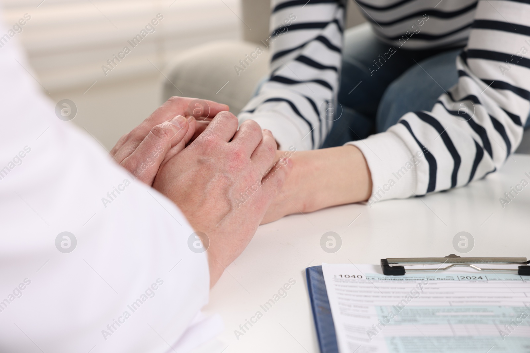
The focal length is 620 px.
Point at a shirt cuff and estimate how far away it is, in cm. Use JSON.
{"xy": [389, 166], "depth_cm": 71.4}
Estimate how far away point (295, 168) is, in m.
0.70
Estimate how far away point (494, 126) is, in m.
0.74
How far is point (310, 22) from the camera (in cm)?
92.3
